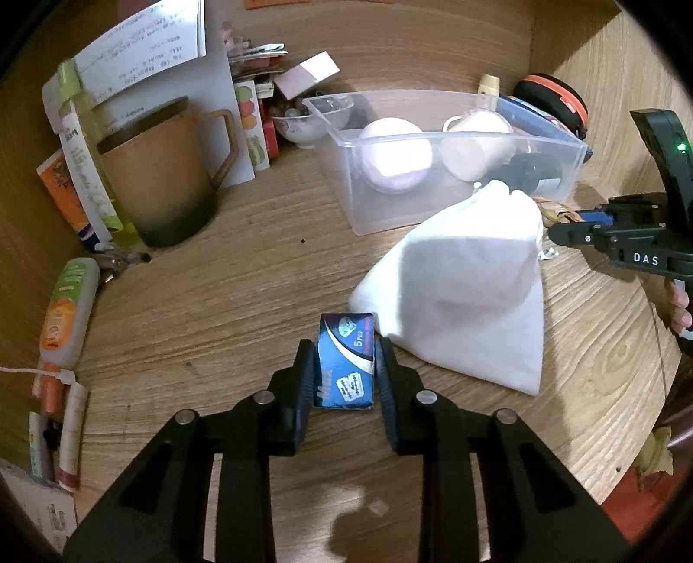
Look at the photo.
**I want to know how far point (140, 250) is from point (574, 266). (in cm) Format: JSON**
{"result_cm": 37.9}

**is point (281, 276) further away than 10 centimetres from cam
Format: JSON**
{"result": true}

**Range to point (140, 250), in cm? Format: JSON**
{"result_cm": 19.4}

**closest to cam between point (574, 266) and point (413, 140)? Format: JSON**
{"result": "point (413, 140)"}

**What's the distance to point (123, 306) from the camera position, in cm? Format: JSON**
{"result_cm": 15.6}

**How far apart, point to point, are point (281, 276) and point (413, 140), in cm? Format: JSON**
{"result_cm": 11.6}

